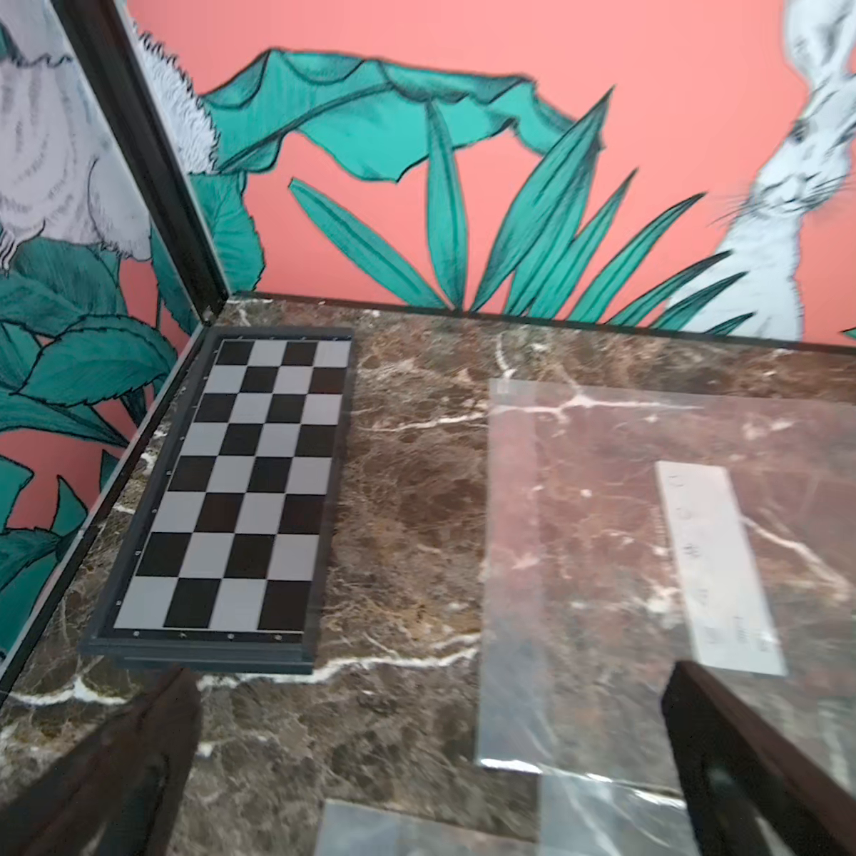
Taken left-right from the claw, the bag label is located 202 mm to the right.
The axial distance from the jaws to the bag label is 190 mm.
